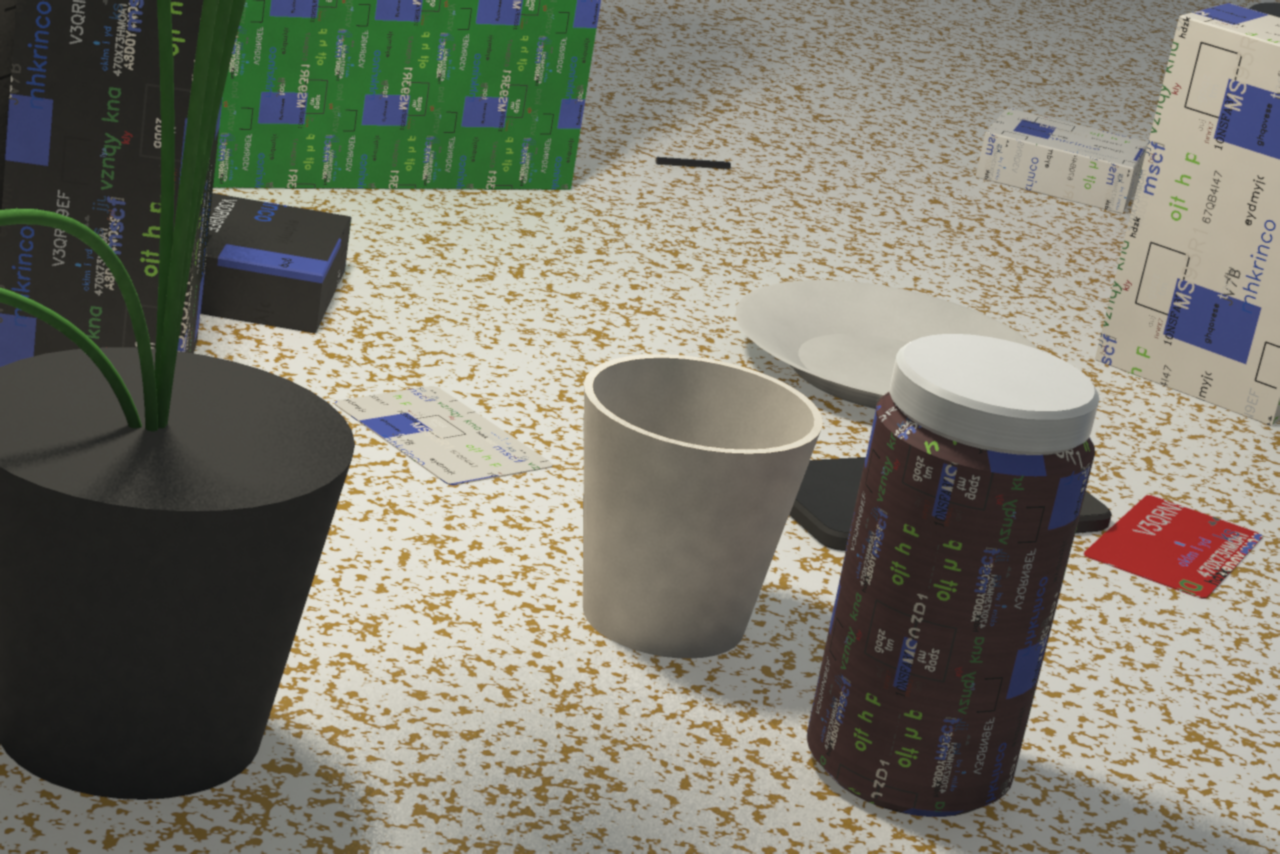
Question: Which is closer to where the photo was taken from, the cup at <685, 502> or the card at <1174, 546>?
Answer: The cup.

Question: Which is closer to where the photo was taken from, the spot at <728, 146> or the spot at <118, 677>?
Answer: The spot at <118, 677>.

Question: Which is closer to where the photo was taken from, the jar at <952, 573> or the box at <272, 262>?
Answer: The jar.

